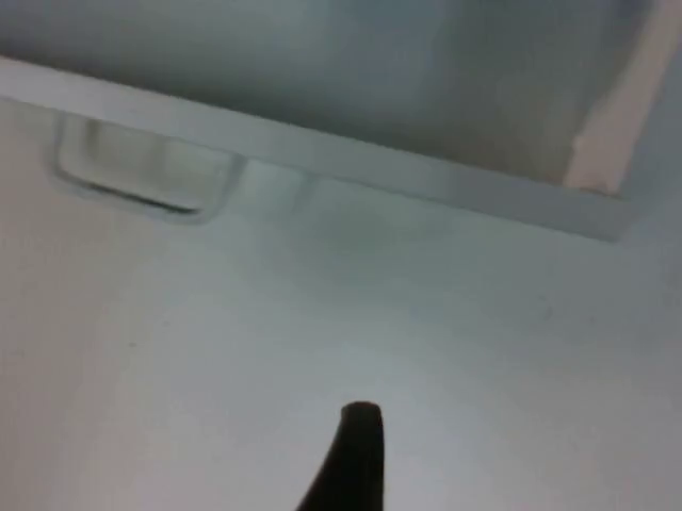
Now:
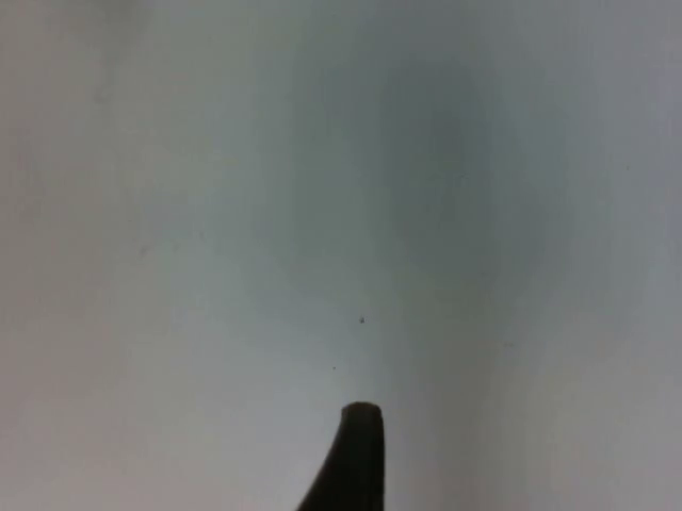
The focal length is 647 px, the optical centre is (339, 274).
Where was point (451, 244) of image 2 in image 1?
out of view
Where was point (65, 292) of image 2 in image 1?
[447, 337]
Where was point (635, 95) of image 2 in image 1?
out of view
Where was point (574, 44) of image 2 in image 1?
out of view
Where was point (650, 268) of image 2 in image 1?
out of view
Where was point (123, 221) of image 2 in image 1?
[541, 274]
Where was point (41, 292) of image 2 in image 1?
[418, 329]
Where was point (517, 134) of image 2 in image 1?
out of view
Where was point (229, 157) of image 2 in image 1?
out of view
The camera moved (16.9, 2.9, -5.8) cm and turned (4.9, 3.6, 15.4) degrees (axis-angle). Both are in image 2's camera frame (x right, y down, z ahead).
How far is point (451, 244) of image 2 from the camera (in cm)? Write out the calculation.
Same point in image 1: out of view, so can't triangulate
Depth by eye ~ 31.5 cm
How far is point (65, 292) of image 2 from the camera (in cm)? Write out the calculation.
Same point in image 1: (447, 337)
Lens distortion: small
With the camera's turn undone = (447, 337) rotated by (-4.9, -3.6, -15.4) degrees = (427, 366)
Shift in x = 427 - 65 = 362 px
Pixels from centre = 427 - 339 = 88 px
Depth = (focal length * move right - pixels from centre * move ahead) / shift = (647 * 16.9 - 88 * (-5.8)) / 362 = (10934.3 - (-510.4)) / 362 = 11444.7 / 362 = 31.6 cm
